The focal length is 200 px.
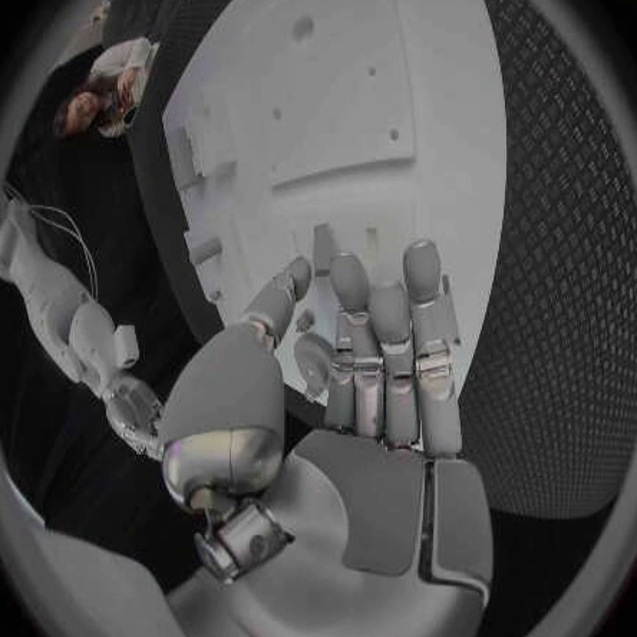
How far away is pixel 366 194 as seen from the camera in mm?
111

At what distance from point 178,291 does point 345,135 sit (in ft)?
1.802

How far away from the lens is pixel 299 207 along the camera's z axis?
143mm

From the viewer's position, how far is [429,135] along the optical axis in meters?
0.079

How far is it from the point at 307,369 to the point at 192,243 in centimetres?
22.5

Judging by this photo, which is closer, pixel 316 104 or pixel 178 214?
pixel 316 104

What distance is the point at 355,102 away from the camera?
84 millimetres

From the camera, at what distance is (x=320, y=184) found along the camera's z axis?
127mm

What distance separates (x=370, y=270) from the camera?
0.130 metres

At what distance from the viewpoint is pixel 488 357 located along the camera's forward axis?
114 mm

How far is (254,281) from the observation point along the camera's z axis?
0.221 m

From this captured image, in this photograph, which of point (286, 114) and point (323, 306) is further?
point (323, 306)

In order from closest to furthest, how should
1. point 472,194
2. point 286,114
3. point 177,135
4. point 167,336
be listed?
1. point 472,194
2. point 286,114
3. point 177,135
4. point 167,336

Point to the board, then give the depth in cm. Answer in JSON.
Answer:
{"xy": [333, 105], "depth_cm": 9.0}

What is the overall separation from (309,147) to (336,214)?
0.135ft

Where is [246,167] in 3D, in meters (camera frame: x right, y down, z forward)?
(-0.066, -0.111, 0.154)

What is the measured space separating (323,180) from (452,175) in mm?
83

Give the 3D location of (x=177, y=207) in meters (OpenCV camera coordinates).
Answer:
(-0.247, -0.156, 0.272)
